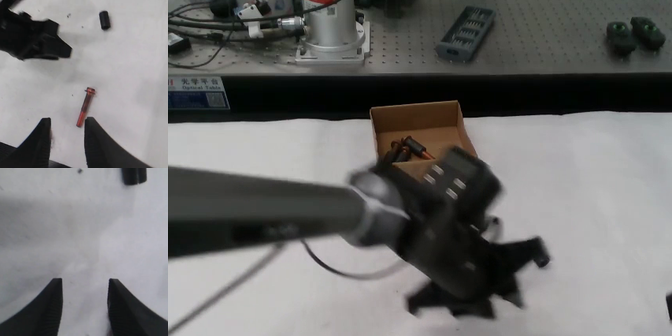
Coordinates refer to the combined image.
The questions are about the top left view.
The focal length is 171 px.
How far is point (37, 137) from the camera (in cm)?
8.7
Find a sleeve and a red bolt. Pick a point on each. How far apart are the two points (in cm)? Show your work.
Sleeve: at (104, 19), depth ≈ 31.4 cm
Red bolt: at (85, 107), depth ≈ 30.3 cm
Difference in the image plane ≈ 16.1 cm
Depth difference = 31.4 - 30.3 = 1.1 cm
Total distance = √(difference in the image plane² + depth difference²) = √(16.1² + 1.1²) = 16.1 cm
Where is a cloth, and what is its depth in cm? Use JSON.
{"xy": [134, 88], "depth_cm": 28.8}
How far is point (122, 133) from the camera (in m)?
0.28
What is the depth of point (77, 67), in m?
0.33
